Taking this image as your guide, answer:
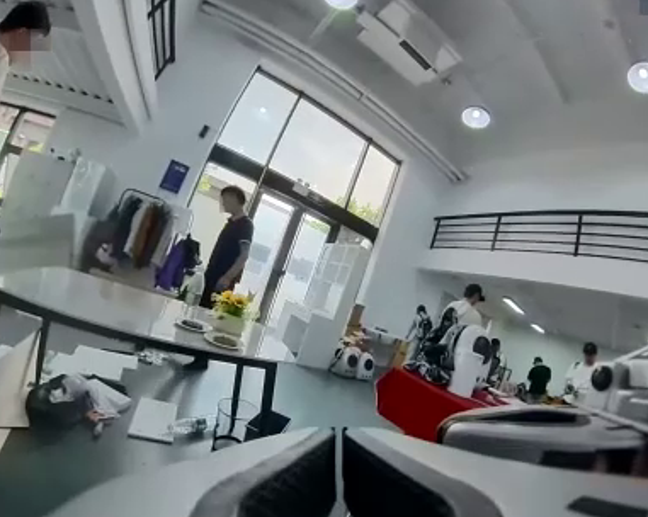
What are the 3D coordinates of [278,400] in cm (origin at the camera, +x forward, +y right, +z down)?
(211.5, -43.8, 129.7)

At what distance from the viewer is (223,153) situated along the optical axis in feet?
13.501

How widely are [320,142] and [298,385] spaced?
4.381 m

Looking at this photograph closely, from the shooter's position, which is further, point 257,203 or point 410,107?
point 410,107

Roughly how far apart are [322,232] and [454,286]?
12.754 ft

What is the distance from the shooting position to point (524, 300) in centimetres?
471.2

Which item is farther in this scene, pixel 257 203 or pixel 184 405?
pixel 257 203

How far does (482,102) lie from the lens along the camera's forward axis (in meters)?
4.376

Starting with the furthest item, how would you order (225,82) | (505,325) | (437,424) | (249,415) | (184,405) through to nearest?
(505,325)
(225,82)
(249,415)
(184,405)
(437,424)

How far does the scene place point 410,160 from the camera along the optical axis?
18.393 ft

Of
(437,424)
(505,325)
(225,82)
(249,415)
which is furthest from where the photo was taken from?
(505,325)

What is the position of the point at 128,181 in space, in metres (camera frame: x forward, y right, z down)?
(3.260, -2.834, -1.208)

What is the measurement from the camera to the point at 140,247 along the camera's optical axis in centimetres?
297.9

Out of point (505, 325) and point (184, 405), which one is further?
point (505, 325)

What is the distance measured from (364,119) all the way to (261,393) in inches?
204.53

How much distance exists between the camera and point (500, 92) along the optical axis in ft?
12.886

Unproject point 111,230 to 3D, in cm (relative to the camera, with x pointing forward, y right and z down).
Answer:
(288.1, -278.2, -45.4)

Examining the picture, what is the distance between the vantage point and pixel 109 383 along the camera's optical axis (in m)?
1.306

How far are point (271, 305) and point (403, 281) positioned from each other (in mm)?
2960

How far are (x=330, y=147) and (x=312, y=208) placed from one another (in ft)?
4.479

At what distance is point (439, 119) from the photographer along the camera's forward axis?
212.66 inches

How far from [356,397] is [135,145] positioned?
4700mm

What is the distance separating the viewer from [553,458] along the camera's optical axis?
0.065m
